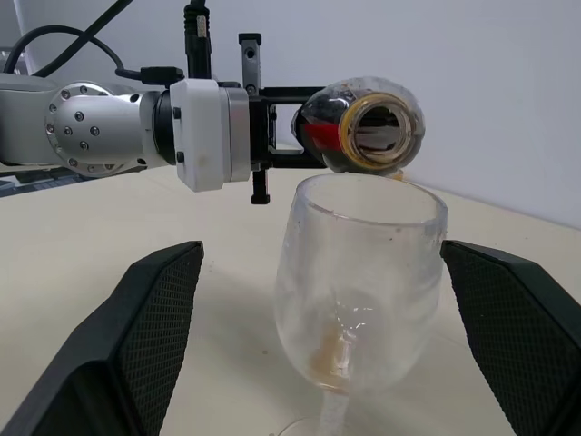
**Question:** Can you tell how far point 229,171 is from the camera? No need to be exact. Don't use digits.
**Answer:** eight inches

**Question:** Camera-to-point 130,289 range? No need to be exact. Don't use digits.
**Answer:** three inches

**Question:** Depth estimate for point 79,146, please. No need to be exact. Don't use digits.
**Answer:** nine inches

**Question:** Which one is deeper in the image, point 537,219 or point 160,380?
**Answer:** point 537,219

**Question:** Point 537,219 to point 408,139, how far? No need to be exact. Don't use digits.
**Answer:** twenty-four inches

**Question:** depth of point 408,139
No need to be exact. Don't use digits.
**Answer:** seven inches

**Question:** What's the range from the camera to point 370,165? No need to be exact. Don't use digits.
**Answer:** seven inches

